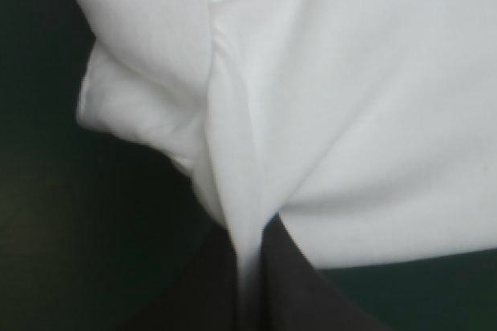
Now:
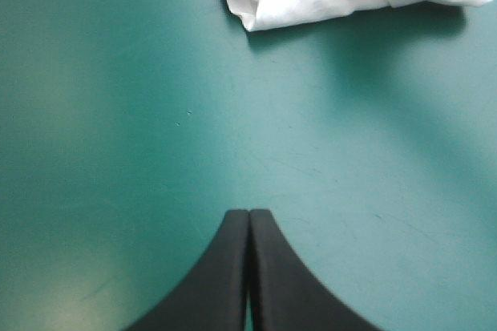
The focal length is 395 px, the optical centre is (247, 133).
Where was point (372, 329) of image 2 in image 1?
on the gripper
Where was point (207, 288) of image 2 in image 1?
on the gripper
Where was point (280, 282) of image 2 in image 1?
on the gripper
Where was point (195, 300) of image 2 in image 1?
on the gripper
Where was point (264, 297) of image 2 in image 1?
on the gripper
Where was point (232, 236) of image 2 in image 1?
on the gripper
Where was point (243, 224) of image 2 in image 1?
on the gripper
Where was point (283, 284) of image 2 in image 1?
on the gripper
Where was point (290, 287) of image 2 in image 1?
on the gripper
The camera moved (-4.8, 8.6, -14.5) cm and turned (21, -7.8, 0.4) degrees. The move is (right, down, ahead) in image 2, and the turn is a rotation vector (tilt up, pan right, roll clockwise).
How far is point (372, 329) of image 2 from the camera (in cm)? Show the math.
Match in image 1: it moves with the camera, so can't triangulate
Depth by eye ≈ 6.2 cm
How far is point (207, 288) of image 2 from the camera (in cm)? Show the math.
Match in image 1: it moves with the camera, so can't triangulate
Depth by eye ≈ 7.5 cm
